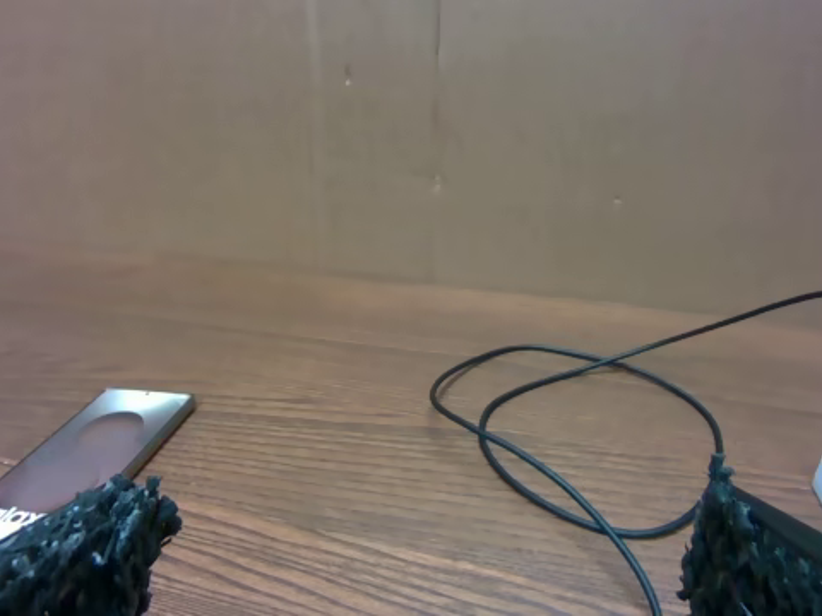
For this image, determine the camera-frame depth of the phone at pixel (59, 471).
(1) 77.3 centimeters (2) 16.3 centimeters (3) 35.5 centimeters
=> 3
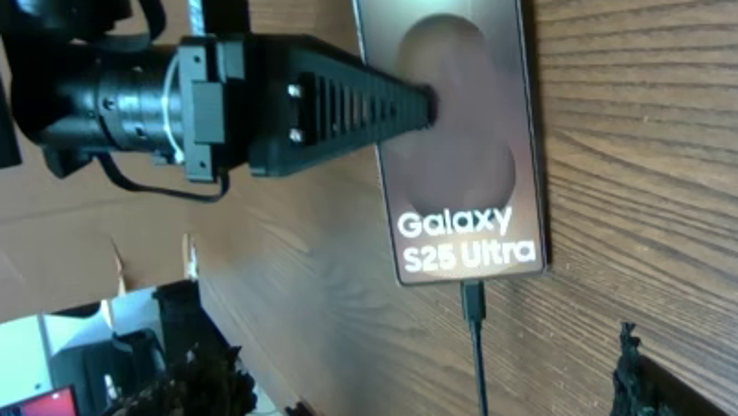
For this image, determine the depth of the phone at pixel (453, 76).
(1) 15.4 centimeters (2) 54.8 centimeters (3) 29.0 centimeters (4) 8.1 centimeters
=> 3
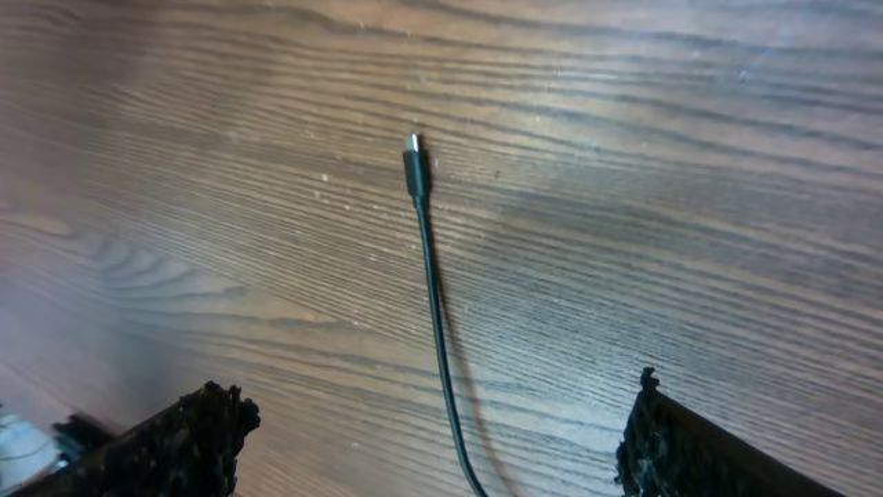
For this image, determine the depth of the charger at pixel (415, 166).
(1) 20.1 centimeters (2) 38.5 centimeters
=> 1
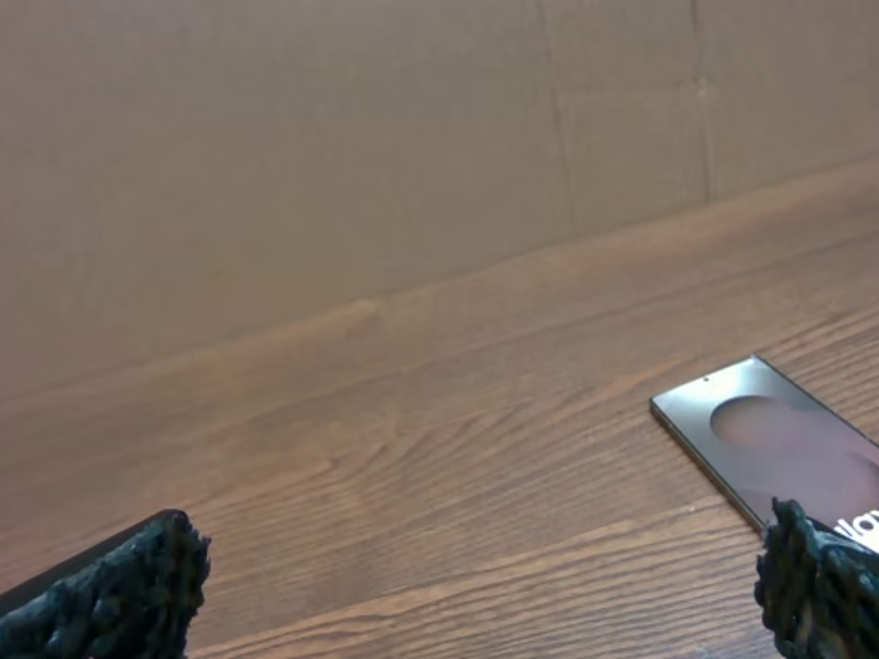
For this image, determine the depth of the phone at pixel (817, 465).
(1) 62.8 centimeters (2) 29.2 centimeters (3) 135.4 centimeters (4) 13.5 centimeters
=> 2
